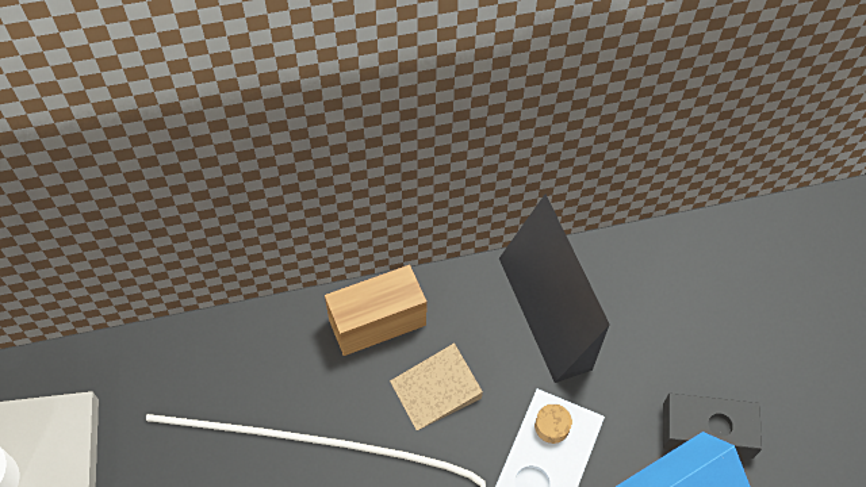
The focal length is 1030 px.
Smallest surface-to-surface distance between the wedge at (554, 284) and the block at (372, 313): 0.07 m
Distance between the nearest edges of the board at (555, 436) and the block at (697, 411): 0.04 m
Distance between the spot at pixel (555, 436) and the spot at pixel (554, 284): 0.11 m
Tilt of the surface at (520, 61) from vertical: 0°
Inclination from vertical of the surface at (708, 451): 39°
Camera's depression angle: 60°
